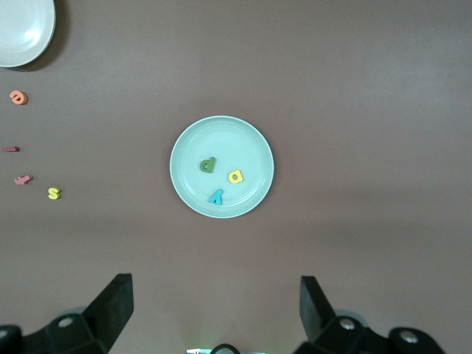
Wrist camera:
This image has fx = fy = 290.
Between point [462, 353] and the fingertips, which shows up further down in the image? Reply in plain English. Point [462, 353] is further down in the image.
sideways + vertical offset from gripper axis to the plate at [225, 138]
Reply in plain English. Aligning the claw with the plate at [225, 138] in gripper coordinates takes 0.4 inches to the left and 3.6 inches up.
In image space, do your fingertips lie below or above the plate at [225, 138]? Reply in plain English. The fingertips appear below the plate at [225, 138] in the shot.
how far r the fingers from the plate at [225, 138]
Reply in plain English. Straight-line range from the fingertips to the plate at [225, 138]: 16.2 inches.
